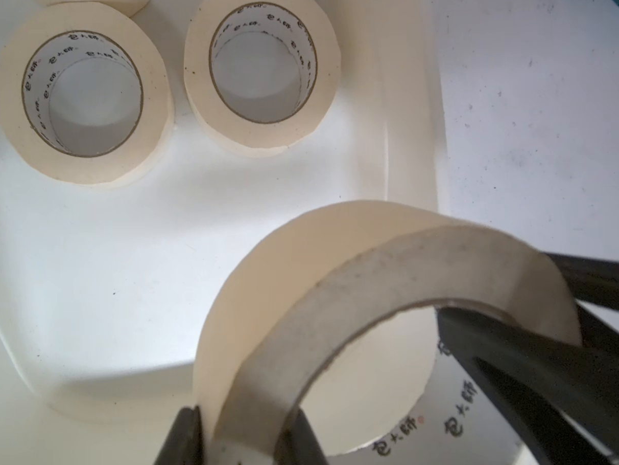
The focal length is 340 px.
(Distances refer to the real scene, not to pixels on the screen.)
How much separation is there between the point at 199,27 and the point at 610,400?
26.1 centimetres

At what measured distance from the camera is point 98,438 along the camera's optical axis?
227mm

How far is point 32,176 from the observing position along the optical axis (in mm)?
228

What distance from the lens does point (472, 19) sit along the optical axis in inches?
13.14

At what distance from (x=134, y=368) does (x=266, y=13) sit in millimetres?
281

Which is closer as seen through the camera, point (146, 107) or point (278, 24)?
point (146, 107)

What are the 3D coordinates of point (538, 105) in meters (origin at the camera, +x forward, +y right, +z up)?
(0.359, 0.201, 0.108)

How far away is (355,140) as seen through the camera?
307mm

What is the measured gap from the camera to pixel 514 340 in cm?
10.0

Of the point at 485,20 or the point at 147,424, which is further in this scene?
the point at 485,20

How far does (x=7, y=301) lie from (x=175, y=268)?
12.6cm

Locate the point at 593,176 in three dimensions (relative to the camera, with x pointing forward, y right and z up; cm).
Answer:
(38.3, 25.9, 4.9)

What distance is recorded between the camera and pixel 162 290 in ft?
0.865

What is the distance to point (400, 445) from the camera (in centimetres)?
13.8

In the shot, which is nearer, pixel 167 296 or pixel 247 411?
pixel 247 411

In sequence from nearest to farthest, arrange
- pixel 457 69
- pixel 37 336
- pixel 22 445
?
1. pixel 22 445
2. pixel 37 336
3. pixel 457 69

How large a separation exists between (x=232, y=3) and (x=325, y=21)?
0.225 ft

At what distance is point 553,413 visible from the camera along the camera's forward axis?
0.112 meters

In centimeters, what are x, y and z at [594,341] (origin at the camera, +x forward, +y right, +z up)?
(11.2, 7.6, -2.8)

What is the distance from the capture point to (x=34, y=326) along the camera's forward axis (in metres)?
0.231

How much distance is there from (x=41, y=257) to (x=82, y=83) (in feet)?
0.432

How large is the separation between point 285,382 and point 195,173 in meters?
0.223

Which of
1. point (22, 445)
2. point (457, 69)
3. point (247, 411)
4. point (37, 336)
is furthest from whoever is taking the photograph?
point (457, 69)
